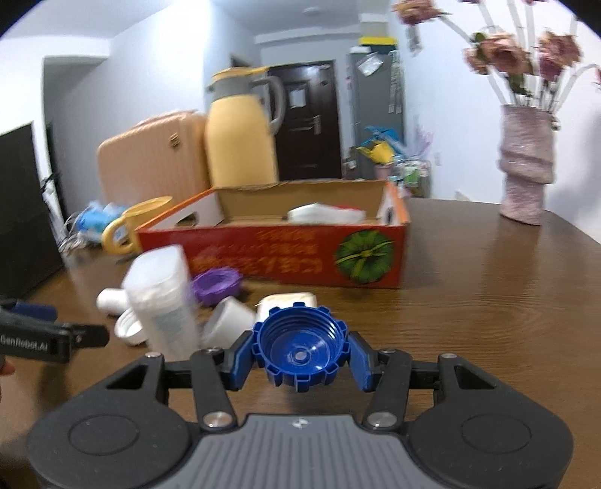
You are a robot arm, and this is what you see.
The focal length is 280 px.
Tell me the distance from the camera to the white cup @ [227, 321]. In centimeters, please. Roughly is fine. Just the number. 19
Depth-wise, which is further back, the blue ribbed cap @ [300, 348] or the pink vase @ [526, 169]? pink vase
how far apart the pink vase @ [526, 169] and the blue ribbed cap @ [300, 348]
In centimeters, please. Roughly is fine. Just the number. 54
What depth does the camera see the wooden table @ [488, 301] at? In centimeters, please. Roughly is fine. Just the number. 24
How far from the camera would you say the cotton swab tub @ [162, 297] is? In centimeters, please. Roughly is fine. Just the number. 17
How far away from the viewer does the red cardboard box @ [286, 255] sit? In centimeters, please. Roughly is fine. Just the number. 28
